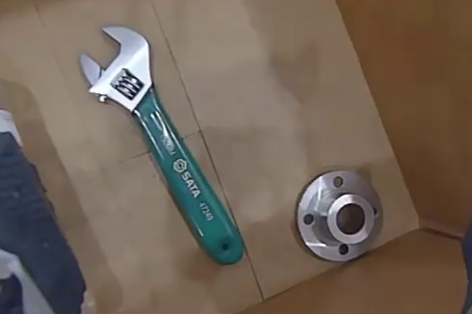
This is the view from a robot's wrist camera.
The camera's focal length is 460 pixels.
The real width of the round metal flange @ 340,205 is roughly 5.1 centimeters.
